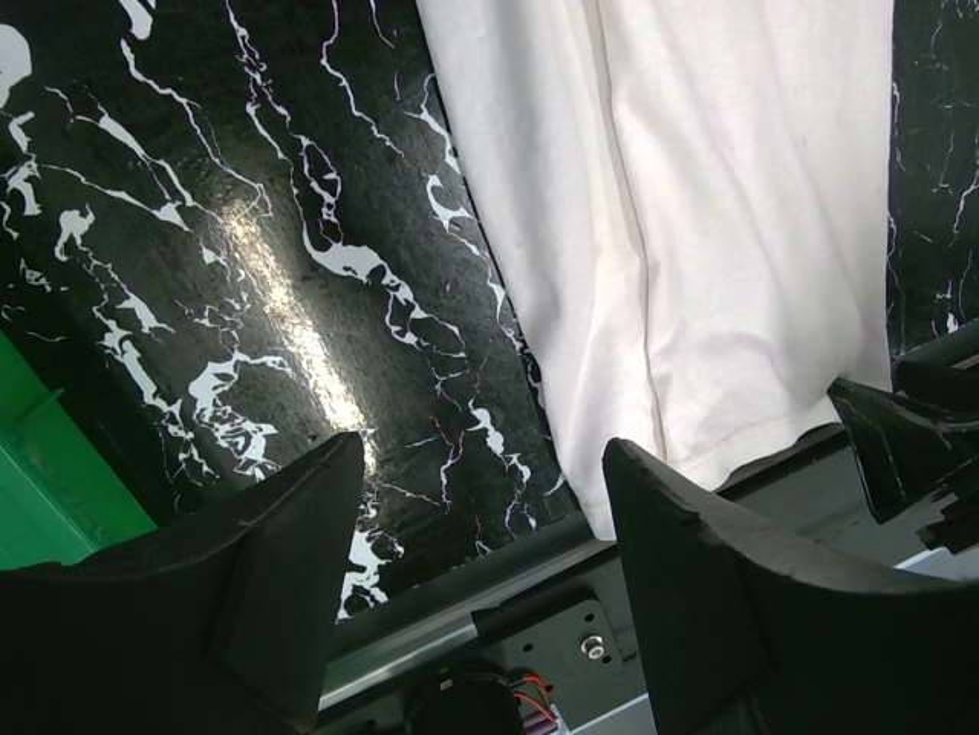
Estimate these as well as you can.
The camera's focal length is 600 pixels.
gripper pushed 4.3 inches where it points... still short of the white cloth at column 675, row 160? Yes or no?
Yes

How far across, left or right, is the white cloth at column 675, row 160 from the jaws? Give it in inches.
3.1 inches to the right

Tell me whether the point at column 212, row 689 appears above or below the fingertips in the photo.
Below

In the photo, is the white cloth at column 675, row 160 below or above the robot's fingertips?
Above

